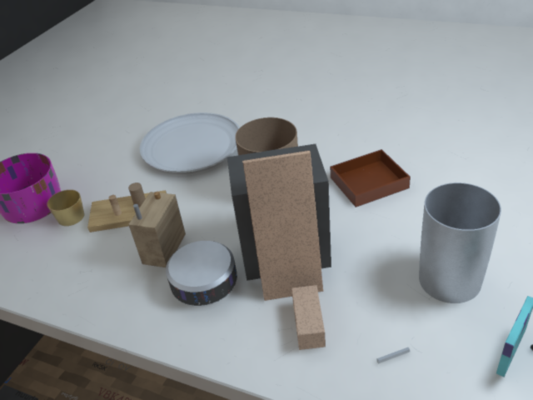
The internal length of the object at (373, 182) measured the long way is 83 mm.
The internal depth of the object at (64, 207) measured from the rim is 31 mm.
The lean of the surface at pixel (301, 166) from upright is 13 degrees.
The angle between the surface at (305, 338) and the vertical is 1 degree.
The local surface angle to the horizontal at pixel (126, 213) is 1 degree.
